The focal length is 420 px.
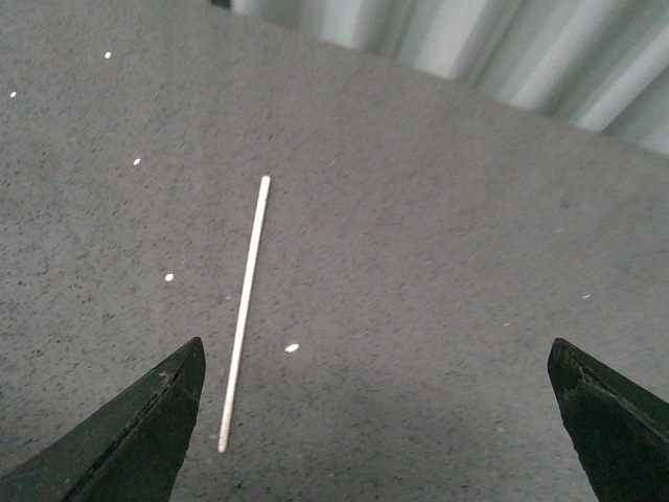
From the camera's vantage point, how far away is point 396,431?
292 millimetres

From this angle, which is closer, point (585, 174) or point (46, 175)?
point (46, 175)

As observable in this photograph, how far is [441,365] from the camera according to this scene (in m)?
0.324

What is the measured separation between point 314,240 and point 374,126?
16.6 centimetres

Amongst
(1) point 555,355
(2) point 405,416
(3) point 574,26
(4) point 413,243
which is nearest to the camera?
(1) point 555,355

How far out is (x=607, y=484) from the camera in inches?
3.19

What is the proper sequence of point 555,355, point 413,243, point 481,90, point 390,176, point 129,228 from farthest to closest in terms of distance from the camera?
point 481,90 → point 390,176 → point 413,243 → point 129,228 → point 555,355

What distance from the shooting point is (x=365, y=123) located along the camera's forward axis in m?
0.446

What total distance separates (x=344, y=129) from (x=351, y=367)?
0.250m

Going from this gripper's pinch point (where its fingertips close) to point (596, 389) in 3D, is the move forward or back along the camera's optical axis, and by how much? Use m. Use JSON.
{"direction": "back", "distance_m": 0.018}

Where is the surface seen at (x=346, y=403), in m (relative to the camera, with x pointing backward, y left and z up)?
(-0.294, -0.008, -0.104)

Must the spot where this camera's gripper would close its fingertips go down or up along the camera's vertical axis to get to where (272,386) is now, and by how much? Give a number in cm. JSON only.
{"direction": "down", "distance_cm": 6.8}

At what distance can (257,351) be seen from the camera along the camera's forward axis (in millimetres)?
299

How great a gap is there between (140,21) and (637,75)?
0.572 metres

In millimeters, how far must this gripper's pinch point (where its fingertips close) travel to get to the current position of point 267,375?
209

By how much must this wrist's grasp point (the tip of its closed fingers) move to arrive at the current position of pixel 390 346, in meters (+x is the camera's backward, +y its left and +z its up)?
(-0.222, -0.035, -0.048)

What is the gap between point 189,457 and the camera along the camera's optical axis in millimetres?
258

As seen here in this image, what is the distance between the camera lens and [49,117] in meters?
0.363

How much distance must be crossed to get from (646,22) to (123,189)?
57.4 centimetres

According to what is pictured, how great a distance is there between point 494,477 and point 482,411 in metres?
0.044

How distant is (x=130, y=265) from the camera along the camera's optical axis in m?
0.311

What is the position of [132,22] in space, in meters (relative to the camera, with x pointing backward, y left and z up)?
(-0.451, 0.222, 0.255)

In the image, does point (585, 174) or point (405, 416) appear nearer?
point (405, 416)

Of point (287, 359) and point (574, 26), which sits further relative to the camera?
point (574, 26)

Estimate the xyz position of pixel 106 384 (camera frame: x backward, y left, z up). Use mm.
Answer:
(-268, 148, -83)

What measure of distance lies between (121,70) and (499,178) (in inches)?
15.91

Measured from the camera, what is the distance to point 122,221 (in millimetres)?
328
